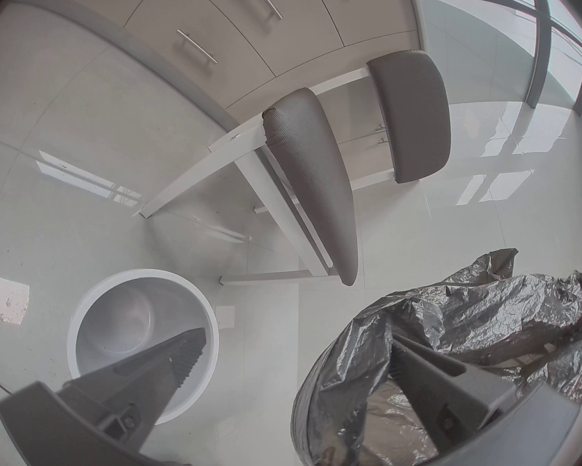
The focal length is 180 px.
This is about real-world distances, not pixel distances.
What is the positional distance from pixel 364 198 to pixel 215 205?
32.60 inches

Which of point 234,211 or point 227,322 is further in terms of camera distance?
point 234,211

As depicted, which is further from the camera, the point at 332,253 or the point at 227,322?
the point at 227,322

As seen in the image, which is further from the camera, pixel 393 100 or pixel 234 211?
pixel 234 211

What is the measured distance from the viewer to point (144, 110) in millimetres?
394

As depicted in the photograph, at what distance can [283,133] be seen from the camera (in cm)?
18.6

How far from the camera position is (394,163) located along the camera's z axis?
530 mm

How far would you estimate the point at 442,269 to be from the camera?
733mm

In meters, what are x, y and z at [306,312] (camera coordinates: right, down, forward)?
(0.093, 0.469, 1.012)

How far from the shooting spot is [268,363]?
2.419ft

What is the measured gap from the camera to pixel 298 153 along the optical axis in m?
0.200

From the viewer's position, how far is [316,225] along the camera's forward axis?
0.270 m

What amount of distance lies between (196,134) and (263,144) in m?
0.541

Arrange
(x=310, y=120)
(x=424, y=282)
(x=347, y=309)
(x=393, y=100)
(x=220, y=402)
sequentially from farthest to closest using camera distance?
(x=347, y=309), (x=424, y=282), (x=220, y=402), (x=393, y=100), (x=310, y=120)

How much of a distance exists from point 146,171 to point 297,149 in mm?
466

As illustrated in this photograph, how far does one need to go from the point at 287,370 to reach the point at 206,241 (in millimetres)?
828

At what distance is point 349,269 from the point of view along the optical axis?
0.340m

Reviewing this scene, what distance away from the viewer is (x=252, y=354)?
2.168 ft

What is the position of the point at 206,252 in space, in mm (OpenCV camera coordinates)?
(-279, 63, 563)

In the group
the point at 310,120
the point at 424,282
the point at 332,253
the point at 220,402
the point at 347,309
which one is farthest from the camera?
the point at 347,309

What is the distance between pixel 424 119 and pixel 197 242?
770 millimetres

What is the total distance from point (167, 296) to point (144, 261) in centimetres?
16.5

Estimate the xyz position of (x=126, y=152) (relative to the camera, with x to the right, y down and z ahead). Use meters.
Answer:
(-0.435, -0.222, 0.356)
